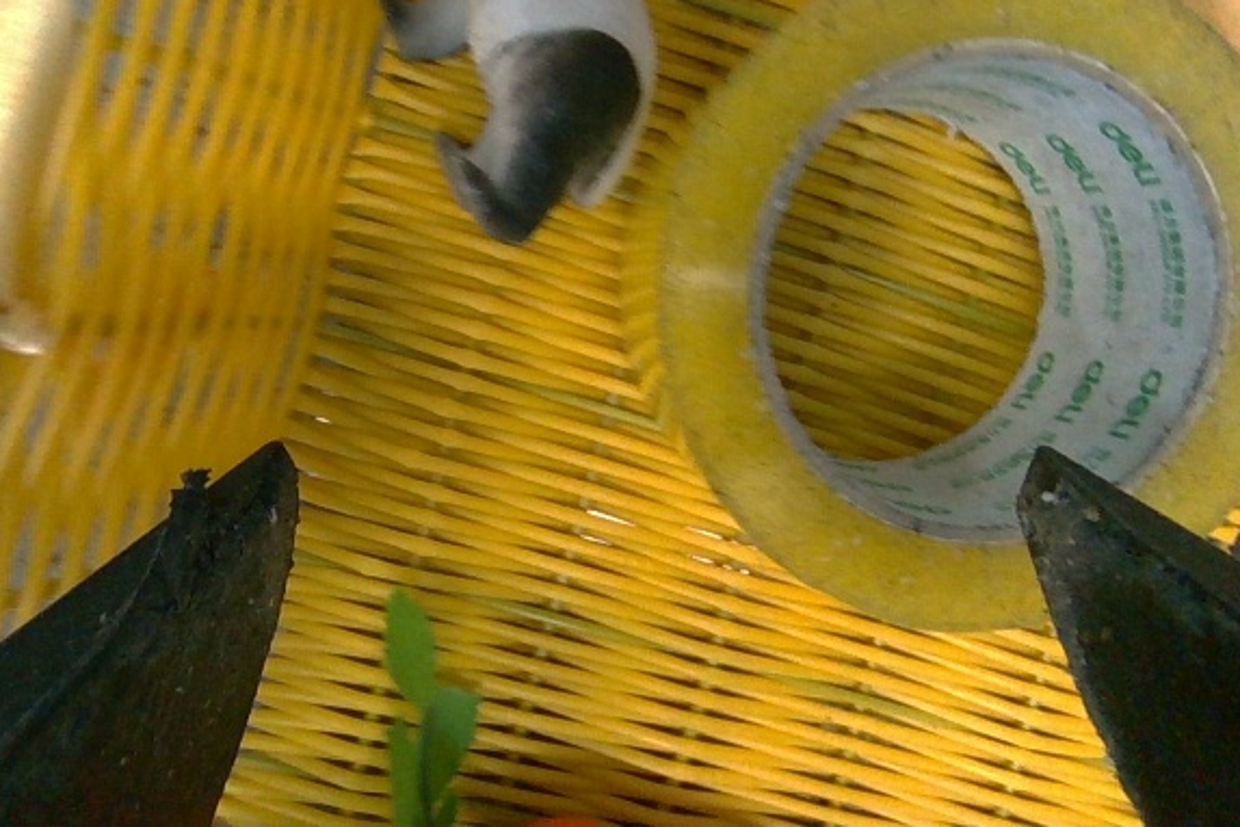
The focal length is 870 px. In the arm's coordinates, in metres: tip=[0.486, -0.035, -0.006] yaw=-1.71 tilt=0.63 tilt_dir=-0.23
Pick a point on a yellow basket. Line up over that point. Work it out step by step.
Yellow basket: at (193, 208)
Going straight down, the gripper lands at: (585, 447)
Offset right in the picture ≈ -0.069 m
Offset up in the picture ≈ 0.039 m
Picture right, in the arm's axes = (cos(yaw), sin(yaw)) = (cos(-1.71), sin(-1.71)) = (-0.139, -0.990)
Picture up, in the arm's axes = (-sin(yaw), cos(yaw)) = (0.990, -0.139)
Move = offset right × picture right + offset up × picture up = -0.069 × (-0.139, -0.990) + 0.039 × (0.990, -0.139) = (0.048, 0.063) m
Target = tip + move = (0.486, -0.035) + (0.048, 0.063) = (0.534, 0.028) m
Distance to move = √(0.048² + 0.063²) = 0.079 m
Lined up to begin with (within 0.02 m)? 0.079 ≥ 0.02, so no
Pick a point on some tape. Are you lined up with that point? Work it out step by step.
Tape: at (1102, 96)
Going straight down, the gripper lands at: (585, 447)
Offset right in the picture ≈ 0.078 m
Offset up in the picture ≈ 0.061 m
Picture right, in the arm's axes = (cos(yaw), sin(yaw)) = (cos(-1.71), sin(-1.71)) = (-0.139, -0.990)
Picture up, in the arm's axes = (-sin(yaw), cos(yaw)) = (0.990, -0.139)
Move = offset right × picture right + offset up × picture up = 0.078 × (-0.139, -0.990) + 0.061 × (0.990, -0.139) = (0.050, -0.086) m
Target = tip + move = (0.486, -0.035) + (0.050, -0.086) = (0.536, -0.121) m
Distance to move = √(0.050² + (-0.086)²) = 0.099 m
Lined up (within 0.02 m)? 0.099 ≥ 0.02, so no
